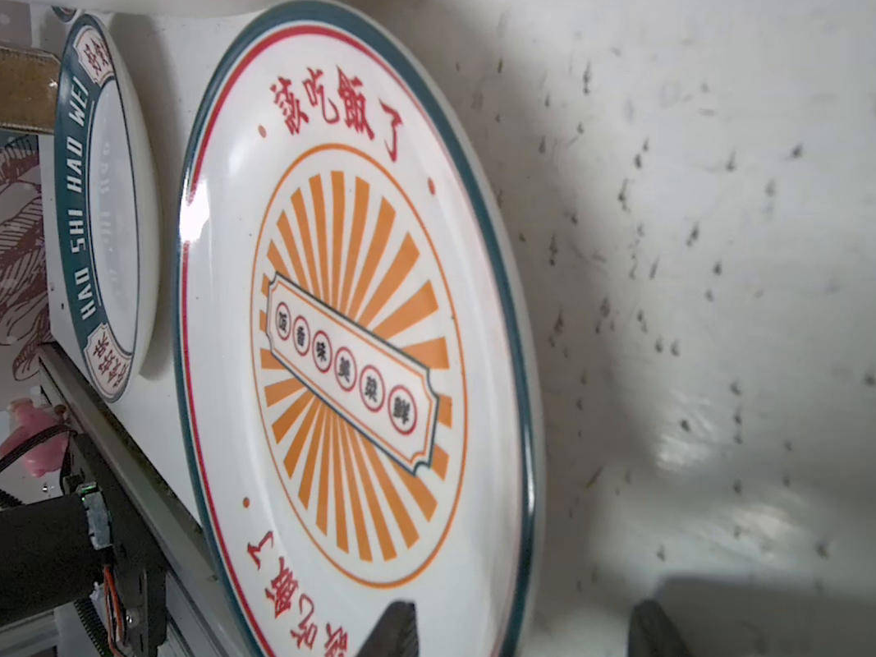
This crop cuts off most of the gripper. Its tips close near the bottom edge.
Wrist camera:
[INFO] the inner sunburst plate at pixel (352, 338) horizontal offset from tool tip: 46mm to the left
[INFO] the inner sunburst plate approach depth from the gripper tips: 66mm
